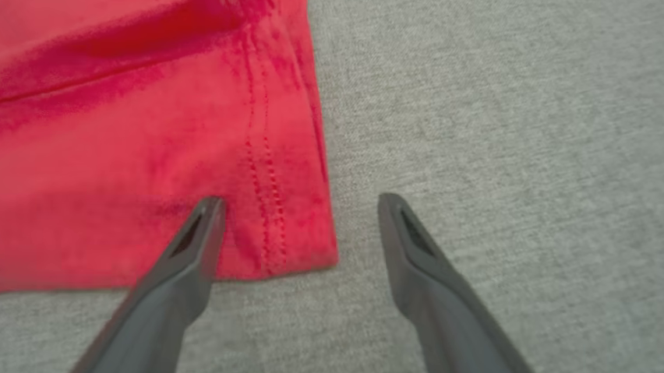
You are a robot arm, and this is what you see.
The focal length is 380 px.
[request] Where along the depth axis is the point at (355, 105), counting from the camera?
[reply] 131 millimeters
[request] depth from camera for the point at (273, 334)
[reply] 99 millimeters
[request] From this vantage point, how far off is the point at (379, 336)?
[reply] 100 millimeters
[request] Who is nearer to the camera, the point at (517, 29) or the point at (439, 307)?
[reply] the point at (439, 307)
[request] Quick one: depth of the point at (532, 359)?
[reply] 99 millimeters
[request] How far does the point at (622, 367) lie from the point of view of this shot?
[reply] 99 millimeters
[request] Let me check the distance from the point at (622, 367) to the point at (517, 29).
[reply] 114 millimeters
[request] What's the length of the vector from the point at (273, 334) to the point at (532, 359)?
[reply] 63 millimeters
